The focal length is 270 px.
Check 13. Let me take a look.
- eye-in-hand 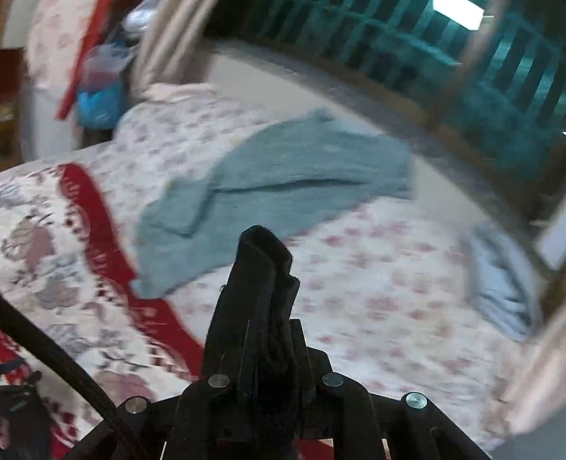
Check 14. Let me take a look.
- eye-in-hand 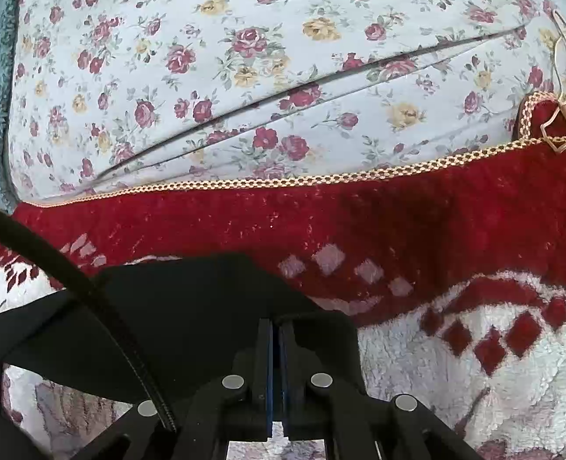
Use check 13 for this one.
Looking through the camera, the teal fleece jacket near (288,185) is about 0.659 m away.
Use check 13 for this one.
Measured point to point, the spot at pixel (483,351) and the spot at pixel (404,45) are 0.995 m apart.
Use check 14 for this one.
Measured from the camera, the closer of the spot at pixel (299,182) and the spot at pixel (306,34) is the spot at pixel (306,34).
